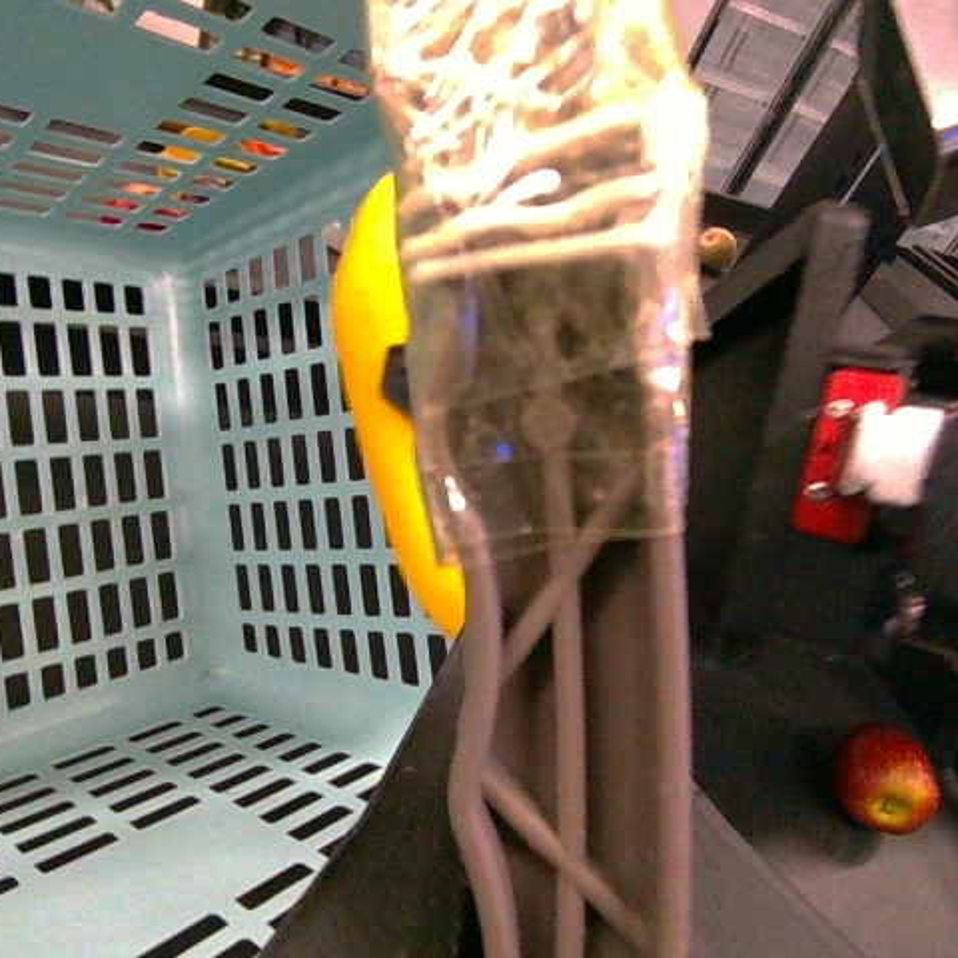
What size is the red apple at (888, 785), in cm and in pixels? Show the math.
Actual span ≈ 8.3 cm
Endpoints: (888, 727), (888, 833)
Span in pixels = 833 − 727 = 106 px
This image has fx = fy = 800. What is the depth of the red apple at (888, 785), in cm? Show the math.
Depth = focal length × actual span ÷ span in pixels = 800 × 8.3 ÷ 106 = 62.6 cm
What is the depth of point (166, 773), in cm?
28.7
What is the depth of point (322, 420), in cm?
30.0
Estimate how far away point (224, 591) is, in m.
0.355
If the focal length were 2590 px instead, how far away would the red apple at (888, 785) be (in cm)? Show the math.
Depth = focal length × actual span ÷ span in pixels = 2590 × 8.3 ÷ 106 = 202.8 cm
